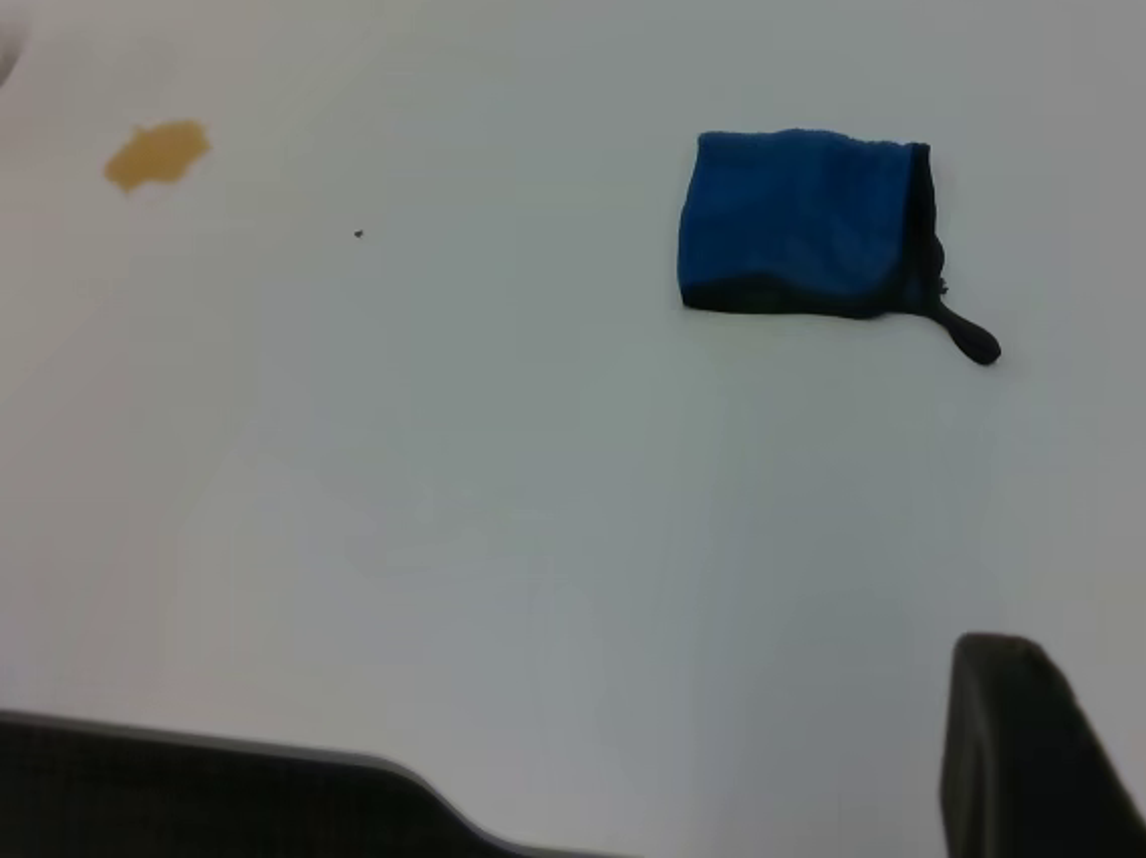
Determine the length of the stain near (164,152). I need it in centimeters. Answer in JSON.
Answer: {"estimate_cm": 4.9}
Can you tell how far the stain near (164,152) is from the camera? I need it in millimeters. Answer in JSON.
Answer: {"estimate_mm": 623}
